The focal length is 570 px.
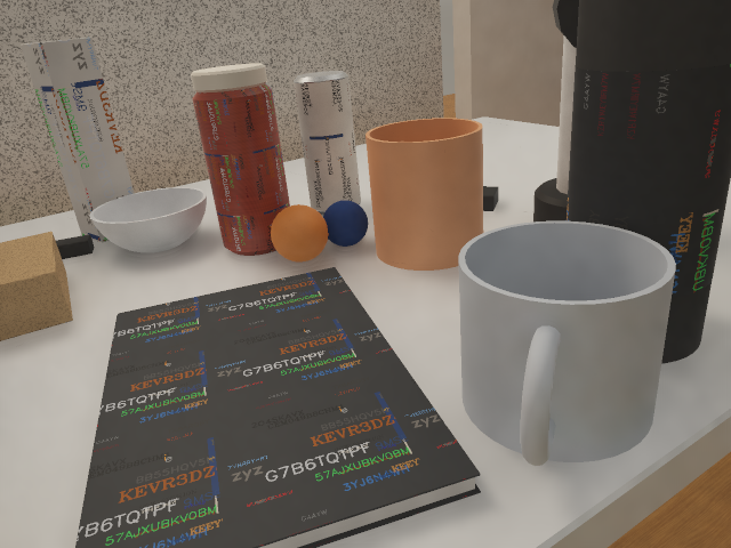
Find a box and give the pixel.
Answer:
[79, 125]

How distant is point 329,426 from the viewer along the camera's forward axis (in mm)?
267

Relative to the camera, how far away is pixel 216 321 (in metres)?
0.372

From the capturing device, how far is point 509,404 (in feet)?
0.811

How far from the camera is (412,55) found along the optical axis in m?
1.013

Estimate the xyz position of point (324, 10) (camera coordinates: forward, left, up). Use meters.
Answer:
(0.902, 0.064, 0.417)

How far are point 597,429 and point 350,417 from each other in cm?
11.0

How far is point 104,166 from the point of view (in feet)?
1.816

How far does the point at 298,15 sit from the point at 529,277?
0.729 metres

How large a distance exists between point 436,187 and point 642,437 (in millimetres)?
218

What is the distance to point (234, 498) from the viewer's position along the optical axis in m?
0.232

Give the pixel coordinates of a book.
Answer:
(262, 425)

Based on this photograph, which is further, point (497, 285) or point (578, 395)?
point (497, 285)

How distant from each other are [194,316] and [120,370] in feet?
0.213

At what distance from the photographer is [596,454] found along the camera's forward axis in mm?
245

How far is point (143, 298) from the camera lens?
440mm

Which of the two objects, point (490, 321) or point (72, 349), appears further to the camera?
point (72, 349)

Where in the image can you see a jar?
(241,153)

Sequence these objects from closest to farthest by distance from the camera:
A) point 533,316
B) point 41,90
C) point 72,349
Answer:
point 533,316
point 72,349
point 41,90

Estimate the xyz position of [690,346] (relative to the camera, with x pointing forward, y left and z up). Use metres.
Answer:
(0.306, -0.174, -0.039)

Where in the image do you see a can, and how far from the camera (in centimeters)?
(328, 137), 54.4 centimeters
